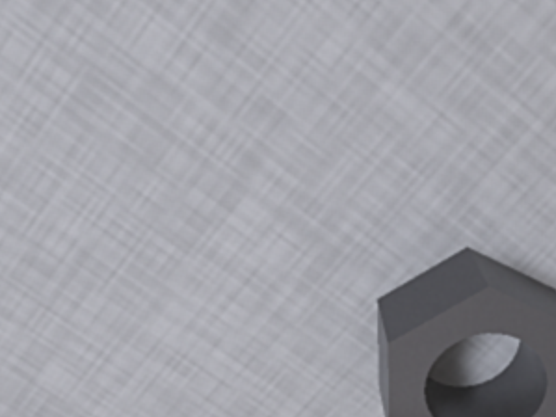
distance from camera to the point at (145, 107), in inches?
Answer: Estimated at 6.6 inches.
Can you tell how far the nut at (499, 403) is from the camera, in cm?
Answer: Close to 17.8 centimetres.
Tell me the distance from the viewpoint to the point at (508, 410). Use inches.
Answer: It's 6.9 inches away.
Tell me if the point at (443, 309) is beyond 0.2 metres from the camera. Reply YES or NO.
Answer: NO
